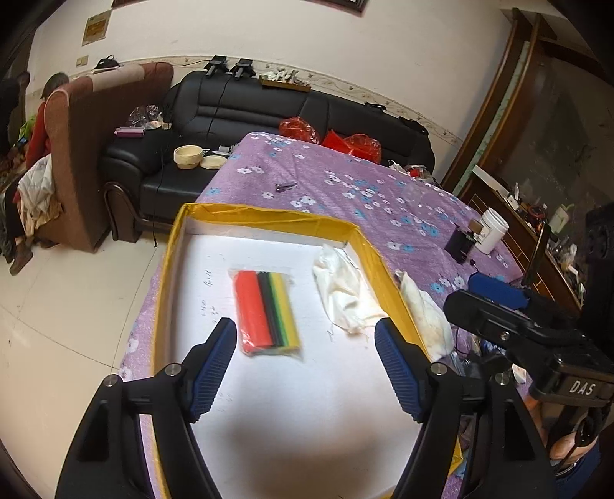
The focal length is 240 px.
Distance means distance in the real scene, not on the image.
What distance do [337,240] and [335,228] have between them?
0.018 meters

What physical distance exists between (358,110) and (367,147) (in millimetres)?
448

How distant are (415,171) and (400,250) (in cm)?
121.2

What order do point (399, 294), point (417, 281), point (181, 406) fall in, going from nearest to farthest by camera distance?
point (181, 406), point (399, 294), point (417, 281)

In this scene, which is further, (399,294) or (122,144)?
(122,144)

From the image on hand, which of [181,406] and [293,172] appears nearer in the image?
[181,406]

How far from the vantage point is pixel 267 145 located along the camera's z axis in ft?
1.735

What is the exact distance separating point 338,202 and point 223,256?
0.258m

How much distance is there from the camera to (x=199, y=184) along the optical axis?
3.146 feet

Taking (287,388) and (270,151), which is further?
(270,151)

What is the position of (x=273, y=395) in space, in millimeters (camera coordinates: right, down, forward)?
(-27, 111, 166)

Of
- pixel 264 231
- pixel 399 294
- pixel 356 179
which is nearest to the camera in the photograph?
pixel 399 294

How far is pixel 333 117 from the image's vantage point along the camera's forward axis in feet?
4.175

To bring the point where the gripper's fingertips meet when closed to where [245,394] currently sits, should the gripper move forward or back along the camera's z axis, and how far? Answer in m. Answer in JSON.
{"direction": "forward", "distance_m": 0.029}

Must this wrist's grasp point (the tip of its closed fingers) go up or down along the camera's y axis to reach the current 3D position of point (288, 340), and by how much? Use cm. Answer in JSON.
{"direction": "down", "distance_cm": 3.4}

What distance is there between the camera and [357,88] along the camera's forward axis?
1.331 m

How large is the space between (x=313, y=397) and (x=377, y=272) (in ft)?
0.543

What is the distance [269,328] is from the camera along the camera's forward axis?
190 mm

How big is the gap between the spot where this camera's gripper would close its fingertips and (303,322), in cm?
10.0

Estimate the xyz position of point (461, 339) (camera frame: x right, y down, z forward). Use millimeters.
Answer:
(230, 120, 278)

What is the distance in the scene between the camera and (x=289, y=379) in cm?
18.1

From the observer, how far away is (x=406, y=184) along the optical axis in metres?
0.634

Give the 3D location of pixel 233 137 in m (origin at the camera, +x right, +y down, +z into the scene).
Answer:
(-0.420, -0.706, 1.206)

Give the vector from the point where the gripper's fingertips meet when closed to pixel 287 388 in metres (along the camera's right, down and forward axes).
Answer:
(-0.015, 0.074, 0.044)

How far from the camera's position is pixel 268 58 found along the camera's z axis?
1.139m

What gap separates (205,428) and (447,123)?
88.82 inches

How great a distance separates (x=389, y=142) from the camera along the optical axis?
4.630ft
